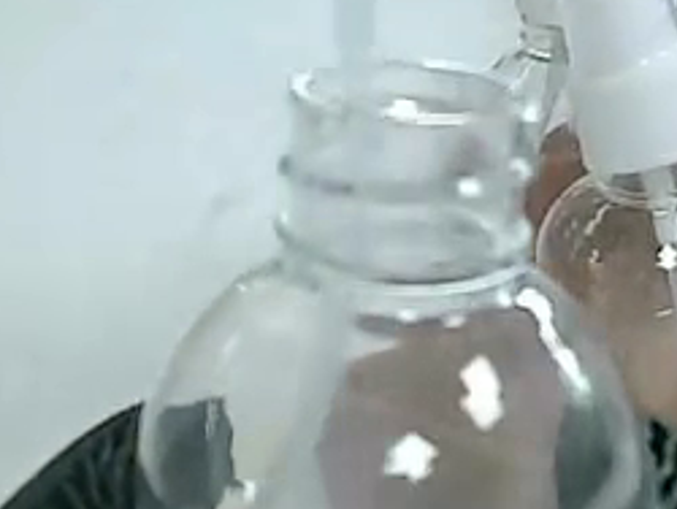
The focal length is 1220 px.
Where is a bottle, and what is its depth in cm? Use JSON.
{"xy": [394, 477], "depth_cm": 10.0}
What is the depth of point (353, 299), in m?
0.10
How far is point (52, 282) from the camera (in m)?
0.44
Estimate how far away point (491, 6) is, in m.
0.59
